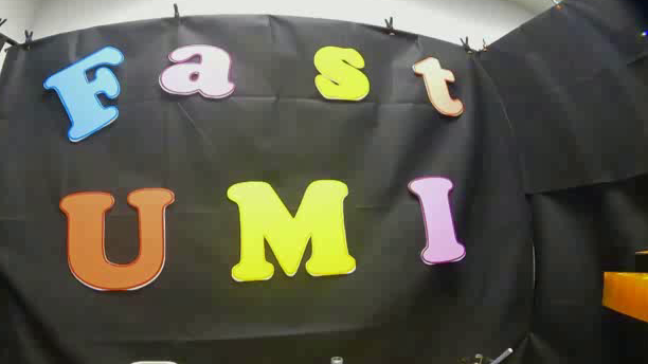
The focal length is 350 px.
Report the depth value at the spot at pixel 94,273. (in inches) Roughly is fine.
26 in.
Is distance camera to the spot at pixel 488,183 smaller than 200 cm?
Yes.
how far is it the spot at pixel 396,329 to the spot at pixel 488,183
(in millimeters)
596 mm.
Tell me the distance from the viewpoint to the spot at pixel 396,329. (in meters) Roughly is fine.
0.86 m.
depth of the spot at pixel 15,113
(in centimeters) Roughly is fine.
71 cm.
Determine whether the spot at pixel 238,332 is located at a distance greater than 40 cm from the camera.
Yes.
